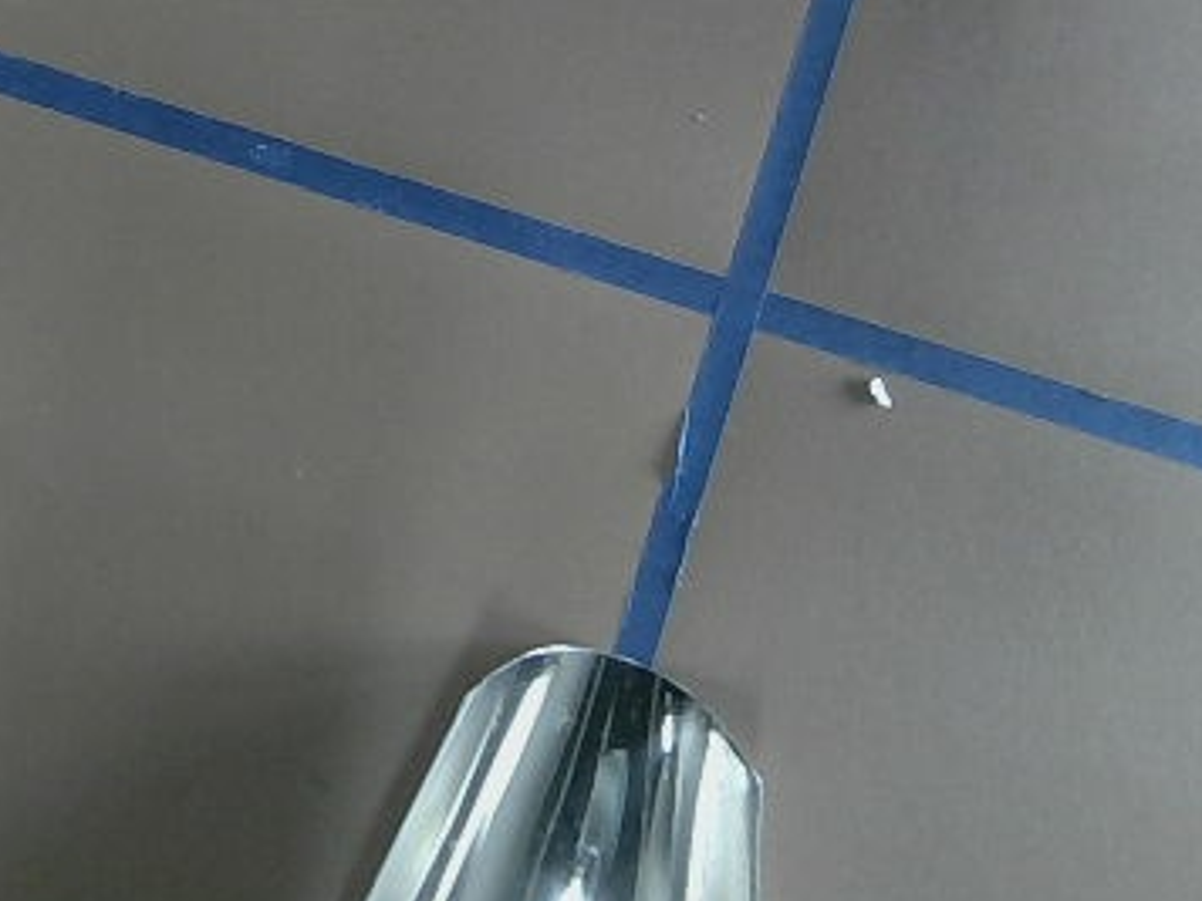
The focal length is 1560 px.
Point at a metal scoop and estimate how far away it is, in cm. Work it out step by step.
Location: (562, 899)
Endpoints: (393, 848), (754, 848)
Size in the image = 754 - 393 = 361 px
Actual size ≈ 8.3 cm
Depth = focal length · actual size / size in the image = 1560 · 8.3 / 361 = 35.9 cm
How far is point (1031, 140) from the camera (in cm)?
38.6
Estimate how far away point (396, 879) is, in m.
0.343
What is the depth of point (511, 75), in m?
0.385
